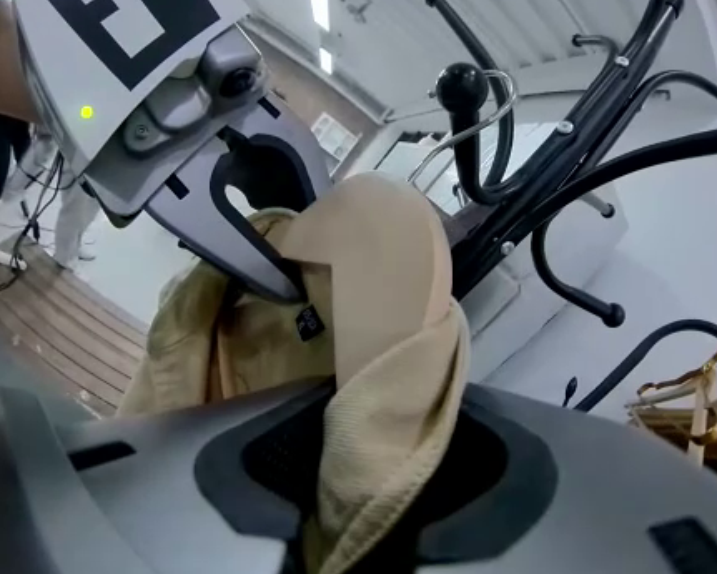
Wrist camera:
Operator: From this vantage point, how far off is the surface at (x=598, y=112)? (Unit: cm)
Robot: Roughly 11.3 cm.
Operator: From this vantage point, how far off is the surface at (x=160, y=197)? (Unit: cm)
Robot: Roughly 9.1 cm.
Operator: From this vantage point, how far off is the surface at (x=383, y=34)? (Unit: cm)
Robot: Roughly 189.8 cm.
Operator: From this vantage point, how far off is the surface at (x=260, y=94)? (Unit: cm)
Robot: Roughly 10.8 cm.
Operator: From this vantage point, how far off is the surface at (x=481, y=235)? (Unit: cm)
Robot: Roughly 16.3 cm.
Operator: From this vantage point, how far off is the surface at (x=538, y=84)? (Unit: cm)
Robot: Roughly 104.0 cm.
